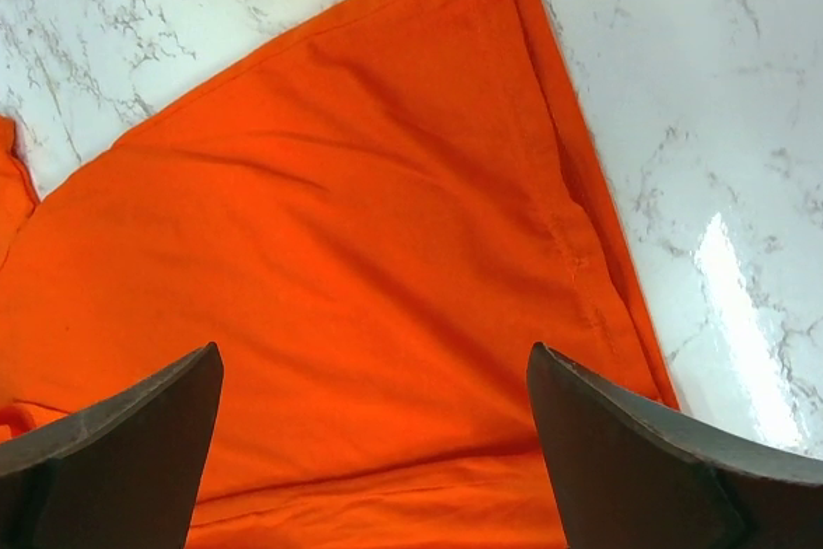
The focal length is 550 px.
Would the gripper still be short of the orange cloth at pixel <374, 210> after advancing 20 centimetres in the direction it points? No.
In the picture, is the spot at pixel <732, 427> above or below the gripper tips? Below.
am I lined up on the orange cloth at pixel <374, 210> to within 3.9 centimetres No.
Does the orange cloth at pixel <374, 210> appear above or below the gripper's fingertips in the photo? Above.
